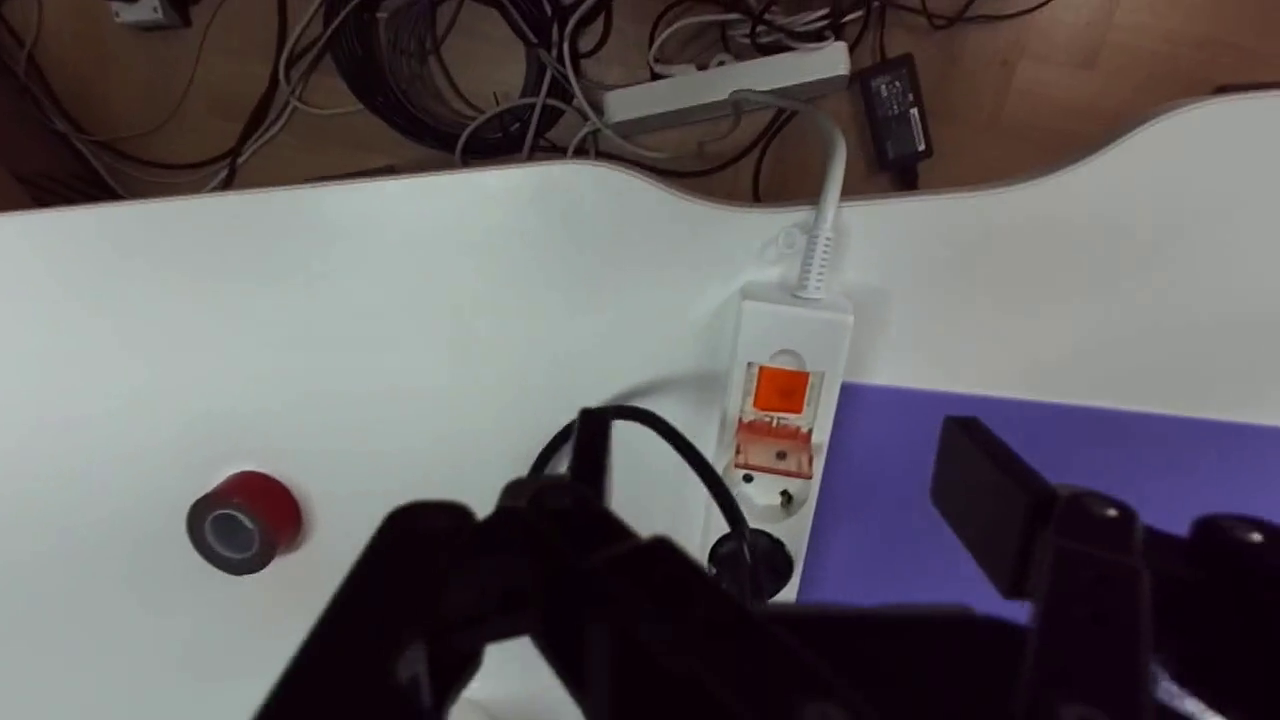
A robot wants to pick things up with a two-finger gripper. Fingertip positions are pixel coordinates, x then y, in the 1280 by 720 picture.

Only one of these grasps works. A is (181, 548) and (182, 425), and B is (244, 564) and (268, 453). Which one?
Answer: B

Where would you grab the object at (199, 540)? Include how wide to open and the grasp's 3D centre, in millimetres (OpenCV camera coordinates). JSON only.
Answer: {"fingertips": [[210, 464], [303, 556]], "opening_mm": 71, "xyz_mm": [-215, 83, 408]}

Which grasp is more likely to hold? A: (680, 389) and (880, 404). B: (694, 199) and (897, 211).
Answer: A

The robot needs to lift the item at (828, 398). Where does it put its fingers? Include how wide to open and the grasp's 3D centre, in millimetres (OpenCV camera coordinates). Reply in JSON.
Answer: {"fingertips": [[698, 402], [852, 422]], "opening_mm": 70, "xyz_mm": [60, 23, 336]}

